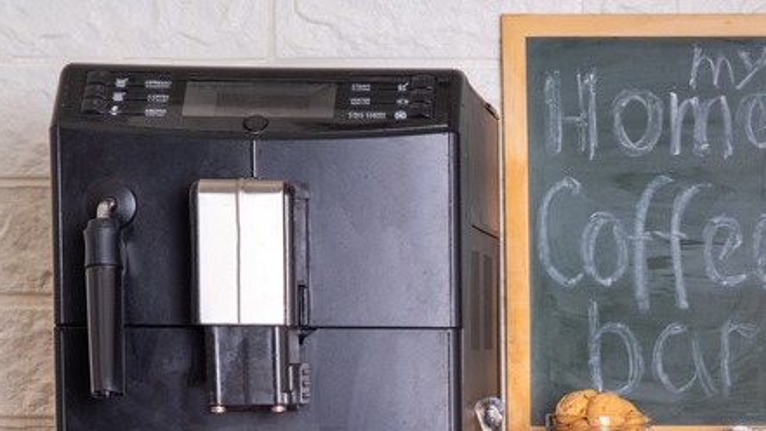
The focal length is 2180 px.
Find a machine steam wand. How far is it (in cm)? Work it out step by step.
Position in the image: (105, 301)
Endpoints: (105, 198), (106, 397)
Span in pixels = sqrt((106 - 105)**2 + (397 - 198)**2) = 199 px
Actual span ~ 10.1 cm
Distance from the camera = focal length * actual span / span in pixels = 2180 * 10.1 / 199 = 110.6 cm
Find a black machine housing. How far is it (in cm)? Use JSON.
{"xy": [330, 341], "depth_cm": 114.0}
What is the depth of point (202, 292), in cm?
110.0
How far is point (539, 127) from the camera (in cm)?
136.5
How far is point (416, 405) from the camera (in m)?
1.15
